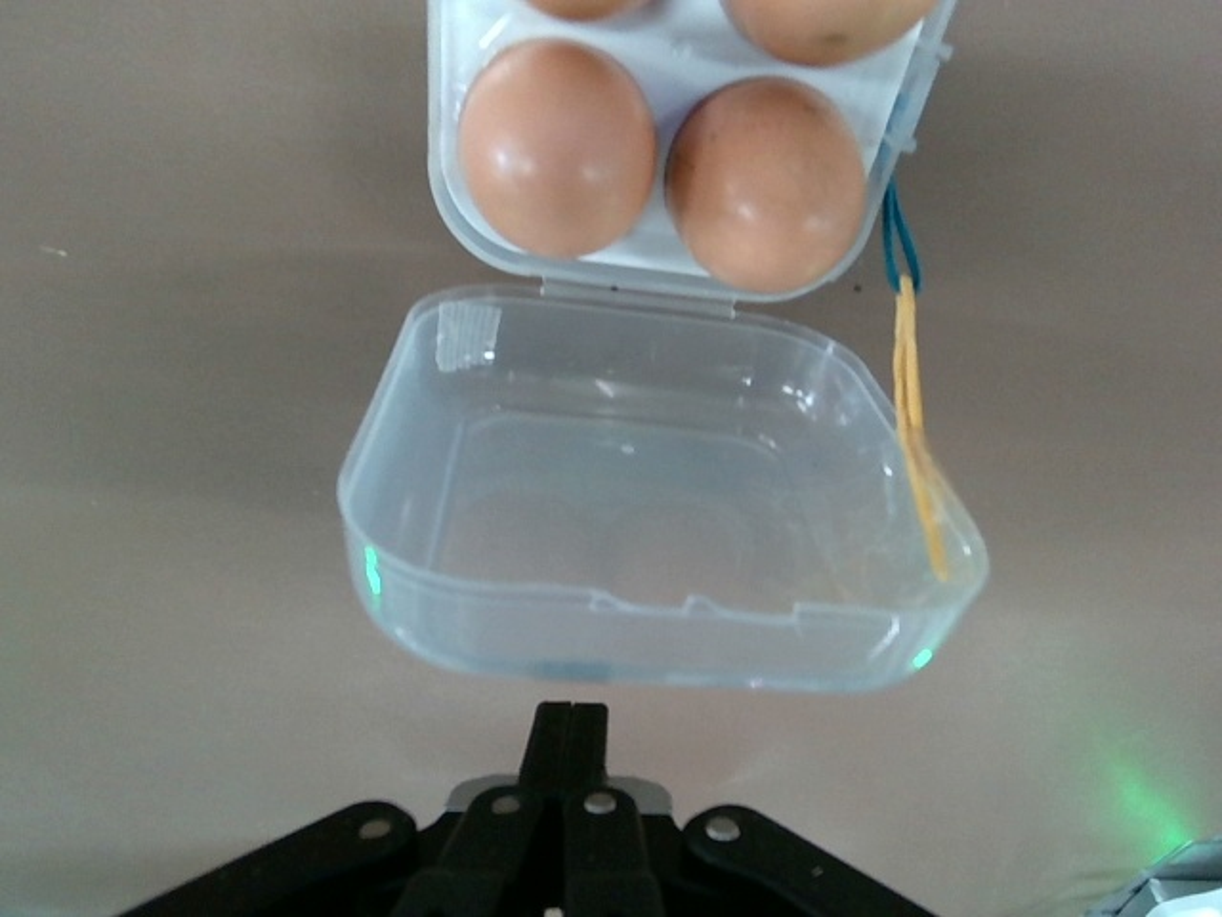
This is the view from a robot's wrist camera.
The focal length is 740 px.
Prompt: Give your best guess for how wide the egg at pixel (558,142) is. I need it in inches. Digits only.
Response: 1.7

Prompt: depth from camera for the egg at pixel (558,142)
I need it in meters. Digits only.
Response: 0.153

